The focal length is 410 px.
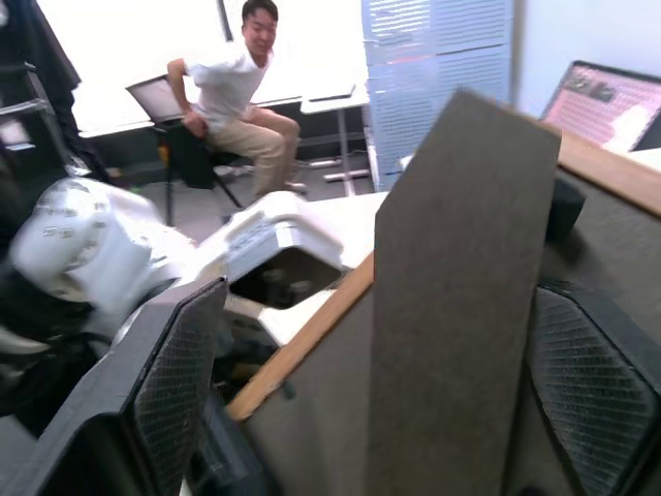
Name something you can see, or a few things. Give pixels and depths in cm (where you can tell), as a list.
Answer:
- person [242, 93]
- fold-out easel stand [465, 289]: 9.1 cm

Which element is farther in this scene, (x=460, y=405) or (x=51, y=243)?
(x=51, y=243)

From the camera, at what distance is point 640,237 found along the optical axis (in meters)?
0.103

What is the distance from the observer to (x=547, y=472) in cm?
9.1

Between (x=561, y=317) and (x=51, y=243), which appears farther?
(x=51, y=243)

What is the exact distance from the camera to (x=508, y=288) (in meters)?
0.088

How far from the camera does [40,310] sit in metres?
0.223

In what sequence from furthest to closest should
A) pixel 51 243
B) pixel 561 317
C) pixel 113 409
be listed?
pixel 51 243 → pixel 561 317 → pixel 113 409

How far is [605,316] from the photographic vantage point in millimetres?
72

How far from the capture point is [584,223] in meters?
0.110

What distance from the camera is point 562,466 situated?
0.285 feet

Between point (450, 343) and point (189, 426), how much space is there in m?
0.060

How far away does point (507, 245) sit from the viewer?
3.43 inches

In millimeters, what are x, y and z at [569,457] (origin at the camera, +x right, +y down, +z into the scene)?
(47, 40, 77)

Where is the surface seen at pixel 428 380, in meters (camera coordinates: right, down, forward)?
(0.025, 0.033, 0.100)

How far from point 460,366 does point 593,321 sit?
34 millimetres

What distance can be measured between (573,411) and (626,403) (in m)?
0.015
